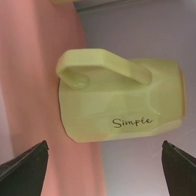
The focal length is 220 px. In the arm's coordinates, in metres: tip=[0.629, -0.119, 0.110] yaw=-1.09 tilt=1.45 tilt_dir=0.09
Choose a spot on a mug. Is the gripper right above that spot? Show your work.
Mug: pixel (119, 95)
Spot straight below the gripper: (36, 149)
Error right in the picture: about 0.031 m
Error up in the picture: about 0.048 m
Picture right, in the arm's axes = (cos(yaw), sin(yaw)) = (cos(-1.09), sin(-1.09)) = (0.462, -0.887)
Picture up, in the arm's axes = (-sin(yaw), cos(yaw)) = (0.887, 0.462)
Move = error right * picture right + error up * picture up = 0.031 * (0.462, -0.887) + 0.048 * (0.887, 0.462) = (0.057, -0.005) m
Target = tip + move = (0.629, -0.119) + (0.057, -0.005) = (0.686, -0.124) m
Distance to move = sqrt(0.057^2 + (-0.005)^2) = 0.057 m
Lined up (within 0.02 m)? 0.057 >= 0.02, so no
